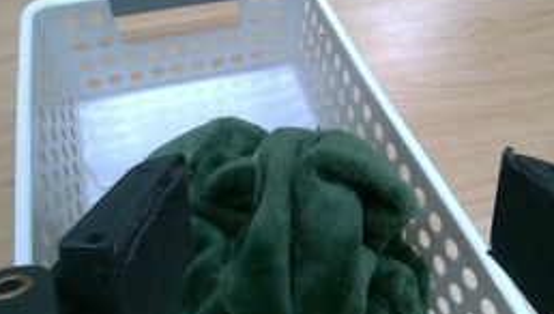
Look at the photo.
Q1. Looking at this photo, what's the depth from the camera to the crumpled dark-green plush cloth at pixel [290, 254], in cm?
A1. Roughly 16.5 cm.

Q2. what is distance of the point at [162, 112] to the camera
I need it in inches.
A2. Roughly 12.5 in.

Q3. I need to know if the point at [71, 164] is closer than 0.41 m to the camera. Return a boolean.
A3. True

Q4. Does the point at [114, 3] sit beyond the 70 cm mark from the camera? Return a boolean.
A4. False

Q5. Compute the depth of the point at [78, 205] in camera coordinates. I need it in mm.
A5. Roughly 256 mm.

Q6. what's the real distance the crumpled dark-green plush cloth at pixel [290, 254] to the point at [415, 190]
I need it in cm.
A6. Roughly 8.0 cm.

